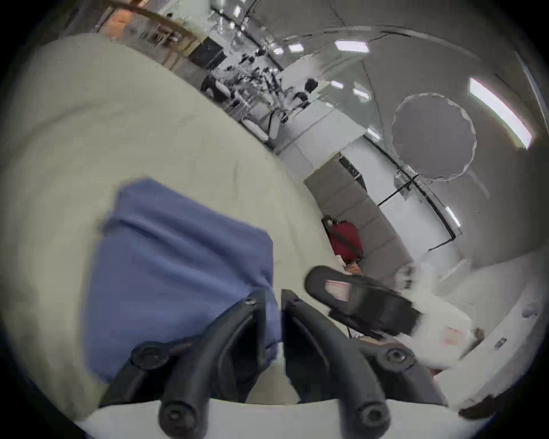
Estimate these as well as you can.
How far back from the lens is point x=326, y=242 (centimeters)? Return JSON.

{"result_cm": 77}

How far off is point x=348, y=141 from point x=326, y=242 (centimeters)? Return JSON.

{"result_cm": 248}

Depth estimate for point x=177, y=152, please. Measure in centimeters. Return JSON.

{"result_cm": 26}

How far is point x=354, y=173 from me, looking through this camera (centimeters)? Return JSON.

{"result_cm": 387}

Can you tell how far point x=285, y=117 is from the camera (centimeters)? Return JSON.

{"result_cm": 224}

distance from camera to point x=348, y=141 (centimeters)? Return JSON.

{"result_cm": 245}

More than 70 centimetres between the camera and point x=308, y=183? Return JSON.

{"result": true}

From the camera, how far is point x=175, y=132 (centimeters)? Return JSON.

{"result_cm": 28}

